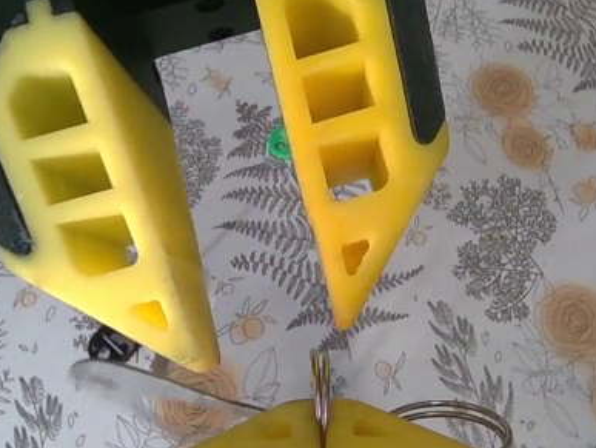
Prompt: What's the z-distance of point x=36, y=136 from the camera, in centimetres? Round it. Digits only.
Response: 10

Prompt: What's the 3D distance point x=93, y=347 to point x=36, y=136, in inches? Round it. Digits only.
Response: 9

